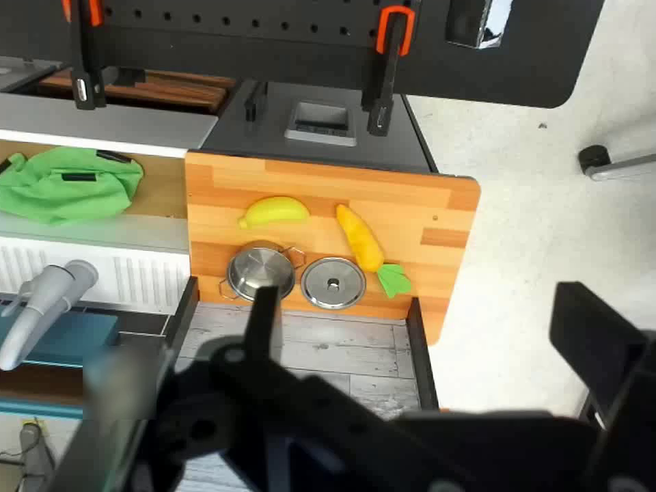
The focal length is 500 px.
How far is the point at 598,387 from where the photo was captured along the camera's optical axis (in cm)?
13.4

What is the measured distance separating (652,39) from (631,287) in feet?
2.175

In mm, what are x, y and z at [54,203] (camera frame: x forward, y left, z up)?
(780, 421, 66)

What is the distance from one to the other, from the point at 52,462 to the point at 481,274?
5.801ft

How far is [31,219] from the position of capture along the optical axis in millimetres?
786

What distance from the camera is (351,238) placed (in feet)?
2.302

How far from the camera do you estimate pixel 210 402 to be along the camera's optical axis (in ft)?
0.364

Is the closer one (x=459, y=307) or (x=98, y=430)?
(x=98, y=430)

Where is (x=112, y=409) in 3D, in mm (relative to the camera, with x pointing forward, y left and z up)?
(95, 41, -31)

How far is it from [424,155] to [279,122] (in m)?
0.239

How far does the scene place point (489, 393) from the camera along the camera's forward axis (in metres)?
1.630

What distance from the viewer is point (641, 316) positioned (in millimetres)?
1440

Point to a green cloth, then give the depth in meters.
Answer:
[65,184], 0.775 meters

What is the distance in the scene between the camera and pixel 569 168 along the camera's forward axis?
3.997ft

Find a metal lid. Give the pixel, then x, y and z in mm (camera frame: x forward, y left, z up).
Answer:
(333, 283), at (752, -8, -57)

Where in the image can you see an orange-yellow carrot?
(361, 239)

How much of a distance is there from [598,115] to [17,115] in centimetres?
115.6

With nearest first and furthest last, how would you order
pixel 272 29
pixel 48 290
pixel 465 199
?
pixel 272 29 < pixel 48 290 < pixel 465 199

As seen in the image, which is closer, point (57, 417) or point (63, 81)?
point (57, 417)

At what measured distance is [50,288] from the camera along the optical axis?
0.607m
